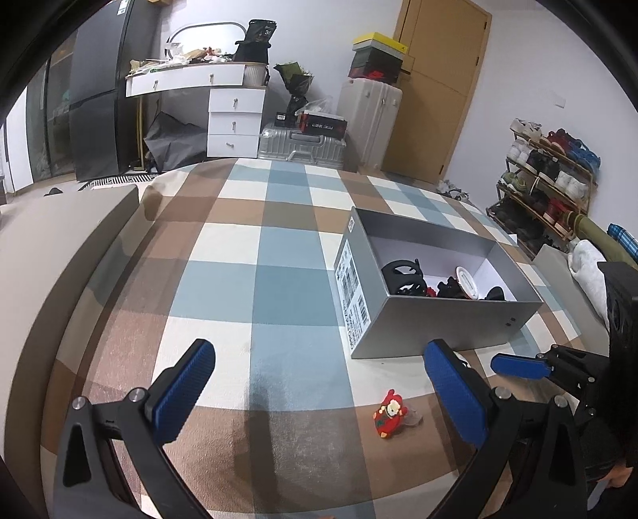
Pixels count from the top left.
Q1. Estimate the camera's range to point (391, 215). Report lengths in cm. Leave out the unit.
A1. 19.7

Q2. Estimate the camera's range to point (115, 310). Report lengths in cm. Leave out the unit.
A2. 14.0

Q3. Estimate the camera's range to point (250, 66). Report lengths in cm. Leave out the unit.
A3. 100.6

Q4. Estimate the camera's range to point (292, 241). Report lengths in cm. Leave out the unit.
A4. 24.9

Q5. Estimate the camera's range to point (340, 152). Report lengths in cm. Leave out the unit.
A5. 122.7

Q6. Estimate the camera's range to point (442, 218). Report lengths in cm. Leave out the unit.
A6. 40.2

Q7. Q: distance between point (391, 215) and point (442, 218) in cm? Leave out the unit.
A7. 26.7

